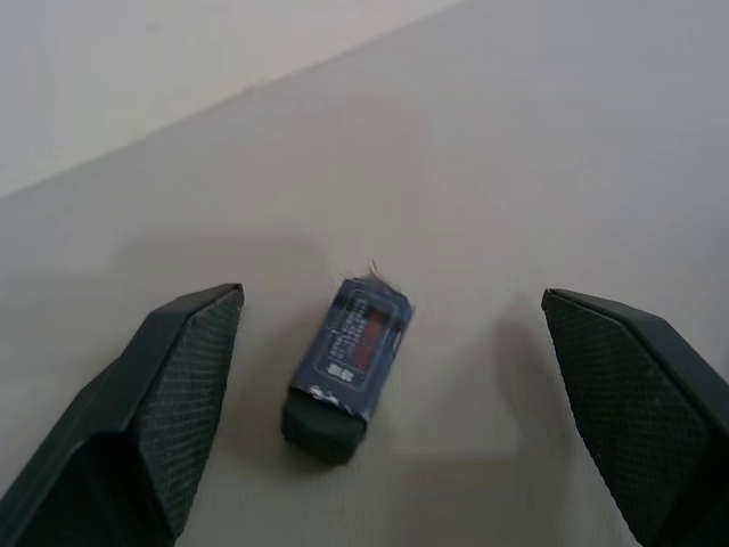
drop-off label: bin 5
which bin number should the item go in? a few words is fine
bin 5

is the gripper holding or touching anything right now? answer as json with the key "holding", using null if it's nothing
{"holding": null}

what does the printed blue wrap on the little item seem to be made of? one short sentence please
it looks like it's made of paper or thin card.

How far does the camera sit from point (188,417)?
About 71 millimetres.

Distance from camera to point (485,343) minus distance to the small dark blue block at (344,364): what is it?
About 21 millimetres.

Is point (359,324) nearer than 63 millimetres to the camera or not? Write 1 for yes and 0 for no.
0

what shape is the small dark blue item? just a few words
a small rectangular block

